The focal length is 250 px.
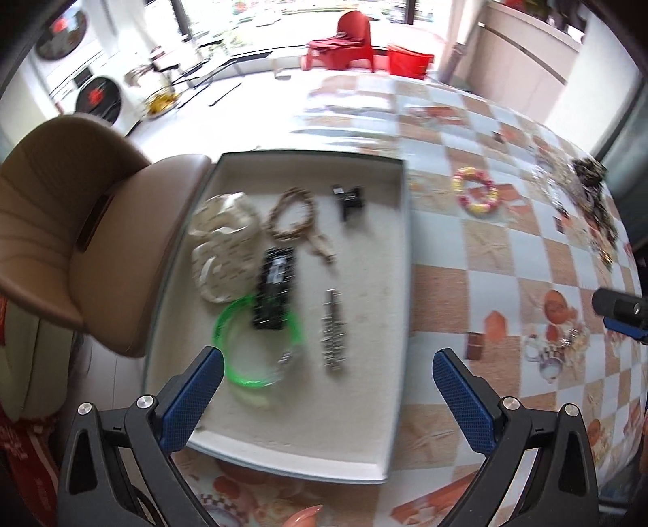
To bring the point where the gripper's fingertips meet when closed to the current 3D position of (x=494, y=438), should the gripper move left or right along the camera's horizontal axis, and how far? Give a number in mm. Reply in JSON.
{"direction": "right", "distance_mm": 53}

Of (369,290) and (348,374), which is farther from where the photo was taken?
(369,290)

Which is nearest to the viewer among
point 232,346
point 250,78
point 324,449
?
point 324,449

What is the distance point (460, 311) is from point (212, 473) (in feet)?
0.909

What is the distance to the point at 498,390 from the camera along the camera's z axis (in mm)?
176

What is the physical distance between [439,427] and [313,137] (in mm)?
363

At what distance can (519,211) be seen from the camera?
24.8cm

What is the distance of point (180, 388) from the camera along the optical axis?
71 mm

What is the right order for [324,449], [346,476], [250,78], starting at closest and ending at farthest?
1. [346,476]
2. [324,449]
3. [250,78]

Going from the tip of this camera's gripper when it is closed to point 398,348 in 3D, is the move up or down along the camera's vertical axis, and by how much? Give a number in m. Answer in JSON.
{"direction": "down", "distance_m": 0.025}

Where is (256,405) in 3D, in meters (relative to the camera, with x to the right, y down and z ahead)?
(-0.059, 0.108, 0.184)

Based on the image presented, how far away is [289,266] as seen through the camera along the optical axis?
0.706 ft

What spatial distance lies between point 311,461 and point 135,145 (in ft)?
2.557

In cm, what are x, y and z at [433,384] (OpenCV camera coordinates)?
(9.2, 9.2, 18.7)

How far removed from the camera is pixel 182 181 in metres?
0.460

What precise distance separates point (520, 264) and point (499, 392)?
143mm

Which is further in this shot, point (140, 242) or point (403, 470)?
point (140, 242)

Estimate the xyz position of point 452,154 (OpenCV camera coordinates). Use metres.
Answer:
(0.173, -0.169, 0.284)

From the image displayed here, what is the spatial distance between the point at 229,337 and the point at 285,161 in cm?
19.3

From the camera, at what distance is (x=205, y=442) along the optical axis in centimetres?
15.7

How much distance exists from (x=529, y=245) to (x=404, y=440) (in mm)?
259

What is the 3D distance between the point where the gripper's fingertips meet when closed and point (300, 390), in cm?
8.4

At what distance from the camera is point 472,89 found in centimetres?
118.8

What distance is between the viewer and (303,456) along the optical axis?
0.548 ft

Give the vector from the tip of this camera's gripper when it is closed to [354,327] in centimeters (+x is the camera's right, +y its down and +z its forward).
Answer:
(2.3, 0.7, 7.5)

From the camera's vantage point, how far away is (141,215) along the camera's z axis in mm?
427

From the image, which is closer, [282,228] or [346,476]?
[346,476]
